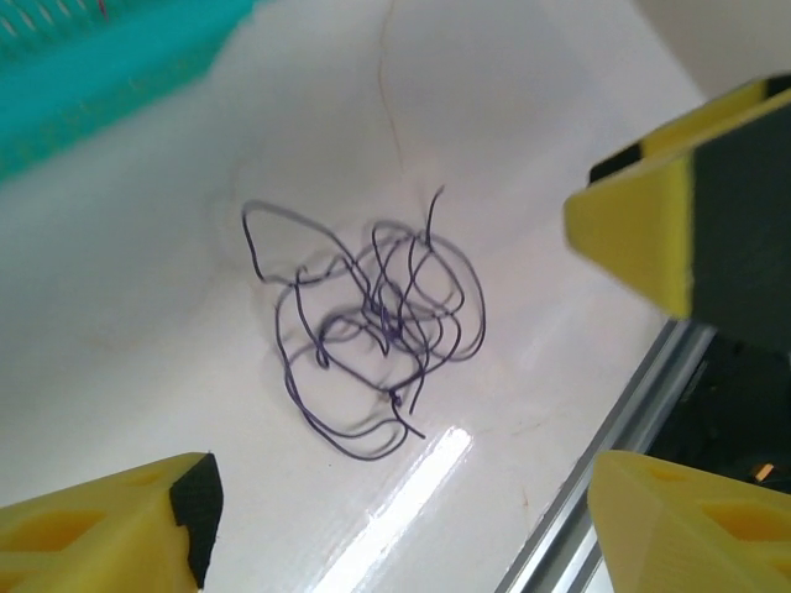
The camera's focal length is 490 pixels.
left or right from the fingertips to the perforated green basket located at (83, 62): left
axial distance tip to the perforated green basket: 8.6cm
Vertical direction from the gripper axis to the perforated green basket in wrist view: up
